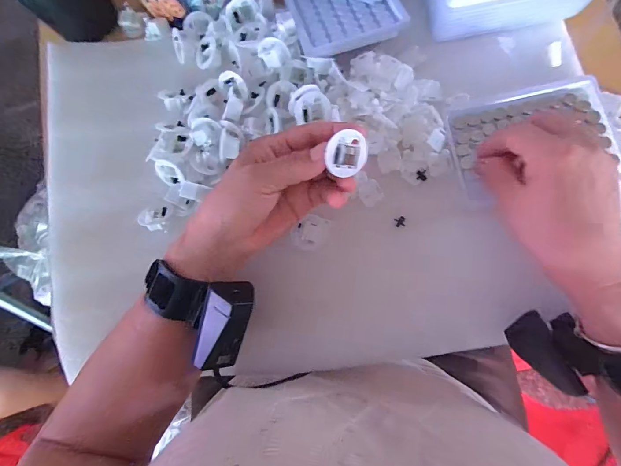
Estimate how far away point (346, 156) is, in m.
0.239
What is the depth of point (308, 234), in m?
0.301
